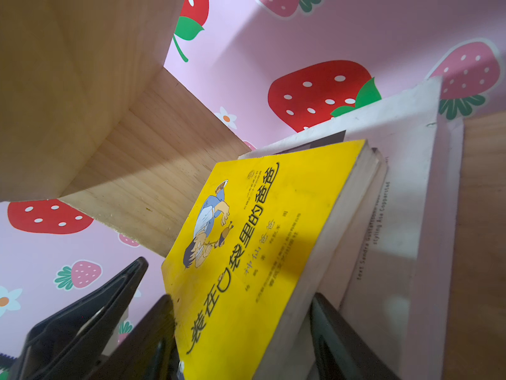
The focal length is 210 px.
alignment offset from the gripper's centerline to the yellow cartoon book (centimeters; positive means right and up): 2.2, 1.8
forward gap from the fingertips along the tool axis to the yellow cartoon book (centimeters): 4.8
